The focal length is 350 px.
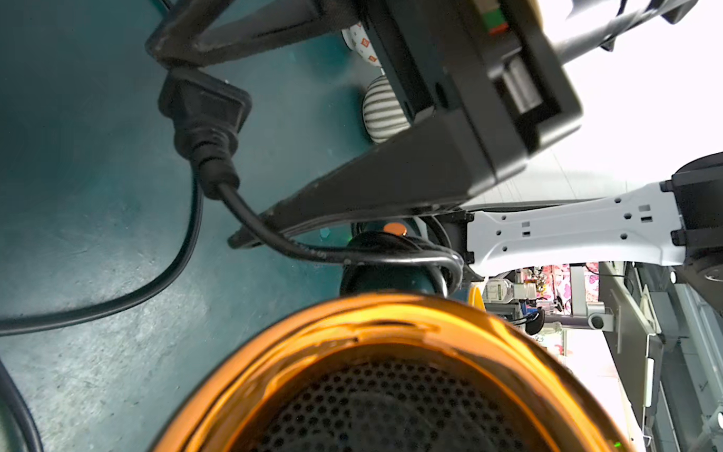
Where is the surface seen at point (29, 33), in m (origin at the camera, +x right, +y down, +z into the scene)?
(-0.158, -0.087, 0.181)

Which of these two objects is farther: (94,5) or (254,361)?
(94,5)

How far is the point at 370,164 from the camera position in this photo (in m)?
0.101

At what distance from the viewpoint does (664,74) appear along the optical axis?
0.500m

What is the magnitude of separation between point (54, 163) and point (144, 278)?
0.239 feet

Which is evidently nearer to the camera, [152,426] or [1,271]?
[1,271]

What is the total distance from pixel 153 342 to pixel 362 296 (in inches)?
8.07

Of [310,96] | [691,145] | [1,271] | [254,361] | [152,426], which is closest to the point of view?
[254,361]

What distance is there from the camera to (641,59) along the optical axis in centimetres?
49.4

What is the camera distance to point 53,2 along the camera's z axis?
0.189m

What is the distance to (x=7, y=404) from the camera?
17.0cm

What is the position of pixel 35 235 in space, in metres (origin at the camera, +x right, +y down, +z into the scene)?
(-0.153, 0.004, 0.181)

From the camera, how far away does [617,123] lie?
0.573 metres

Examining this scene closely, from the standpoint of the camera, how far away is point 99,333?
0.203 meters

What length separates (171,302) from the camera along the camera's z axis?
0.238 m

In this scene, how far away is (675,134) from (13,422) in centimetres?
82.2

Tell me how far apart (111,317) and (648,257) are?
0.429 metres

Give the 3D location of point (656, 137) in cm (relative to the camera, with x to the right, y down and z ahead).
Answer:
(51.3, -14.4, 57.1)

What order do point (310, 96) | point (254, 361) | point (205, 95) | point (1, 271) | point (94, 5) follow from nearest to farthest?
point (254, 361), point (205, 95), point (1, 271), point (94, 5), point (310, 96)

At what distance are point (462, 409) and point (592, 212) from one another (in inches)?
14.18

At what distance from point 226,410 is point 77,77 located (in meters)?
0.212

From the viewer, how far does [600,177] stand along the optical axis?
659 mm
